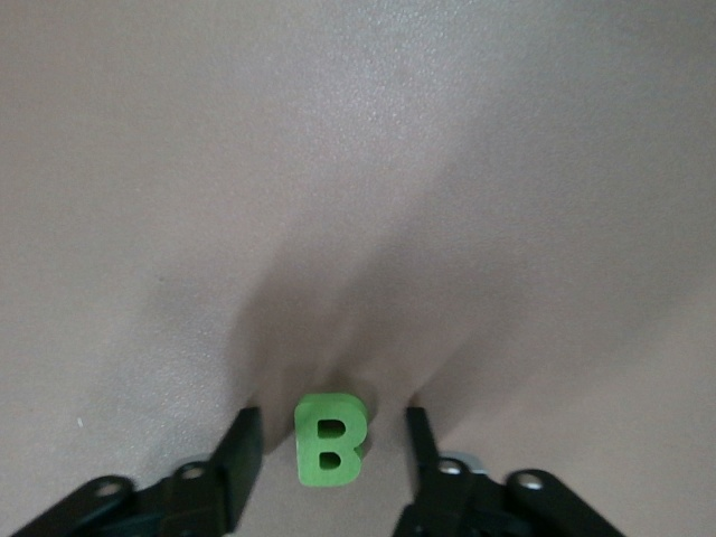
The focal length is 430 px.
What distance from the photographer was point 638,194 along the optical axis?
0.476 ft

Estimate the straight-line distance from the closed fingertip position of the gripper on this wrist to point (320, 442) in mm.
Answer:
14

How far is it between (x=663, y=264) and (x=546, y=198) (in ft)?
0.157

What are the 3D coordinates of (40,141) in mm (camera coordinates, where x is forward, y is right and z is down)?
(143, -107, -43)

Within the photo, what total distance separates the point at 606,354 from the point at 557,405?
0.083 ft

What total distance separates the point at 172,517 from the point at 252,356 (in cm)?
6.7

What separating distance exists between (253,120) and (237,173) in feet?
0.060

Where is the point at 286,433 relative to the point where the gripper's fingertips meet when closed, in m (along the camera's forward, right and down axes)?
(-0.006, -0.016, 0.000)

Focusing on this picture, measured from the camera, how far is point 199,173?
5.70 inches

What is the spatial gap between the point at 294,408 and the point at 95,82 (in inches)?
5.09

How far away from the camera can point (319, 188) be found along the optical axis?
145 millimetres

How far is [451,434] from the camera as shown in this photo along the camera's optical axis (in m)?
0.157

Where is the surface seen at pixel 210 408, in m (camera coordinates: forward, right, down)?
(0.156, -0.054, 0.050)

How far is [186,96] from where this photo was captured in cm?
14.1

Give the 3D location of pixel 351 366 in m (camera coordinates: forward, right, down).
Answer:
(0.154, -0.003, 0.034)

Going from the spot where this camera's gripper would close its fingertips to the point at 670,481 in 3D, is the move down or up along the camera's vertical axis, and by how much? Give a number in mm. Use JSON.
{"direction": "down", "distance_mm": 19}

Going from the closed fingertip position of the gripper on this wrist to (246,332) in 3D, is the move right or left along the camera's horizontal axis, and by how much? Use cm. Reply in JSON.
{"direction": "left", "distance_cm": 2.9}

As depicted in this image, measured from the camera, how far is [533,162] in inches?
5.66

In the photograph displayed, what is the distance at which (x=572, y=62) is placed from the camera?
0.458 feet

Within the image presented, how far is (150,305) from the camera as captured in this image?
15.1 cm

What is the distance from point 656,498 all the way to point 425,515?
125mm

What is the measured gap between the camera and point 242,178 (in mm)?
145

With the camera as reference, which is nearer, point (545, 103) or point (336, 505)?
point (545, 103)
